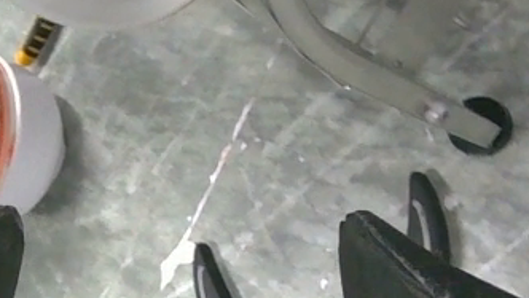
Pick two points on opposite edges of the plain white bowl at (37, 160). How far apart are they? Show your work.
True size ≈ 8.6 cm
Opposite edges: (24, 69), (30, 209)
Apparent size = sqrt((30 - 24)^2 + (209 - 69)^2) = 140 px
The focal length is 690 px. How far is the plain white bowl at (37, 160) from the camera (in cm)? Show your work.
Depth = focal length * true size / apparent size = 690 * 8.6 / 140 = 42.4 cm
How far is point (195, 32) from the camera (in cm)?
39.0
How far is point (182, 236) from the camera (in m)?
0.372
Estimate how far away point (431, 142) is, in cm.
28.6
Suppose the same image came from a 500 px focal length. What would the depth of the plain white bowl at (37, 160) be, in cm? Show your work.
Depth = focal length * true size / apparent size = 500 * 8.6 / 140 = 30.7 cm
